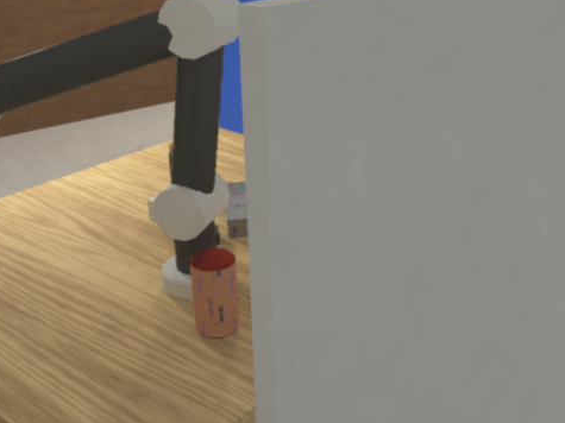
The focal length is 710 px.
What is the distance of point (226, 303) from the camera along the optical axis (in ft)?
3.433

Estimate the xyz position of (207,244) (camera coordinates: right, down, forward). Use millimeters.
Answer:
(-120, 52, 1158)

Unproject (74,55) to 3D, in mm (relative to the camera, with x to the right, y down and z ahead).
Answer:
(-286, -216, 998)

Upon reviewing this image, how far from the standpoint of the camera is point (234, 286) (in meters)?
1.052

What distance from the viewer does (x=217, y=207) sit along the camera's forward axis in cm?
113.9

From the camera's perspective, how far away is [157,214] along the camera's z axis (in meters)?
1.127

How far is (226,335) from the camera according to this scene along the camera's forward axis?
1068 millimetres

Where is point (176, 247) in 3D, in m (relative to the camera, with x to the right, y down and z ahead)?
(-0.170, 0.058, 1.167)

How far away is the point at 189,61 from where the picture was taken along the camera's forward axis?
3.323ft

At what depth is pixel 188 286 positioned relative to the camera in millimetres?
1154

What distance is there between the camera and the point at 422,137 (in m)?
0.581

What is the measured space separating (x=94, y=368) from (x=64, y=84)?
399 millimetres

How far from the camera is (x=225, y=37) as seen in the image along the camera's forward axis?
1.002 meters
